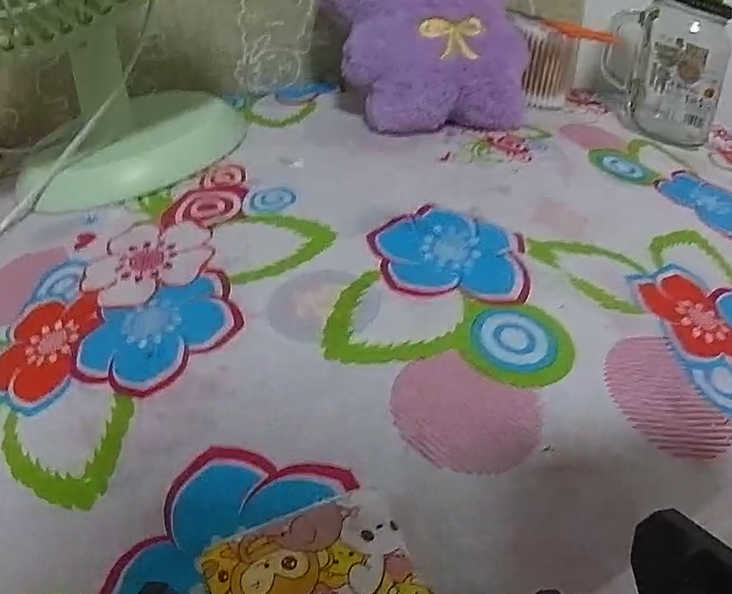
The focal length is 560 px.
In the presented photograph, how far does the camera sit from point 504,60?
382 millimetres

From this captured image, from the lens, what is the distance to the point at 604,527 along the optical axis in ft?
0.51

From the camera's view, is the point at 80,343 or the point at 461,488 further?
the point at 80,343

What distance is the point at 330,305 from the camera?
9.41 inches

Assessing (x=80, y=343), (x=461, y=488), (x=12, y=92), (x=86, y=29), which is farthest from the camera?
(x=12, y=92)

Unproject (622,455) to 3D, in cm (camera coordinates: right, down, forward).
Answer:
(9.1, 5.1, 17.8)

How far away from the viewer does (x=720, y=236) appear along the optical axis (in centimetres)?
30.9

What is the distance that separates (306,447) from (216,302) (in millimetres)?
91

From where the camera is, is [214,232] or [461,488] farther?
[214,232]

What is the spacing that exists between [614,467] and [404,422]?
0.250 ft

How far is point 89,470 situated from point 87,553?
33 mm

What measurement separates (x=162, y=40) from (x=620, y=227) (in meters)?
0.40

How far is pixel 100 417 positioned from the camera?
0.629ft

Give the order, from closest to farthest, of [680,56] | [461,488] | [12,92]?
[461,488], [680,56], [12,92]

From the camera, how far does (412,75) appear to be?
36.9 cm

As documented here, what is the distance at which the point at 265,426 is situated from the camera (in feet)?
0.62

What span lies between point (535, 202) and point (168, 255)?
0.20 metres

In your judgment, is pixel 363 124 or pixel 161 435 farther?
pixel 363 124

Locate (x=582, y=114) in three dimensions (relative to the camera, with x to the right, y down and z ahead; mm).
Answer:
(188, -172, 458)

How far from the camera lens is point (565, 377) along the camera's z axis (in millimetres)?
207

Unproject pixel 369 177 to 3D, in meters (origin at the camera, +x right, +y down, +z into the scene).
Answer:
(0.002, -0.074, 0.337)

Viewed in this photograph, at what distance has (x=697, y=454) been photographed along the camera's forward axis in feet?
0.59

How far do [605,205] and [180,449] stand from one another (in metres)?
0.28
